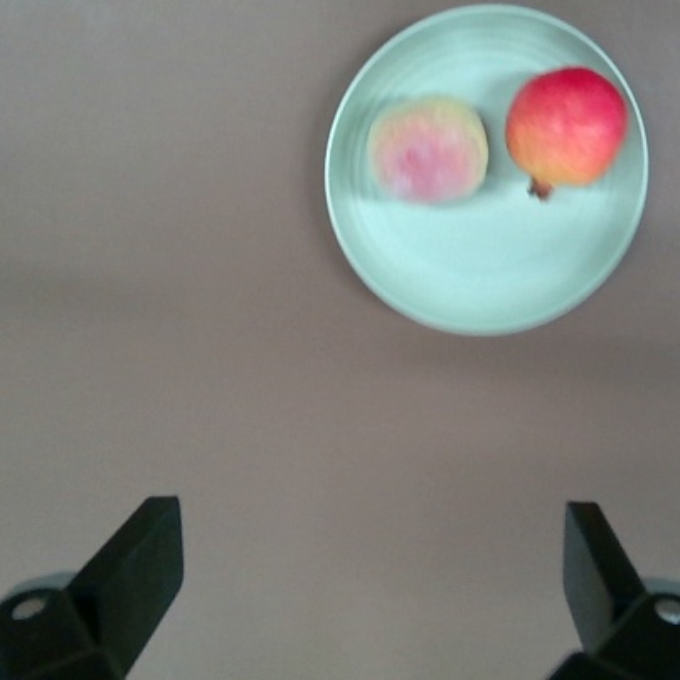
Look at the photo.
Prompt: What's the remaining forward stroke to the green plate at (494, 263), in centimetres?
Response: 33.5 centimetres

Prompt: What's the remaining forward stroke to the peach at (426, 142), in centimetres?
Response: 25.3 centimetres

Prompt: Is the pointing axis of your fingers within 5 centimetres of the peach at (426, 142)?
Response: No

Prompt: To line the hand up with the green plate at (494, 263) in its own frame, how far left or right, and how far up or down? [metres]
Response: 0.068 metres right; 0.033 metres up

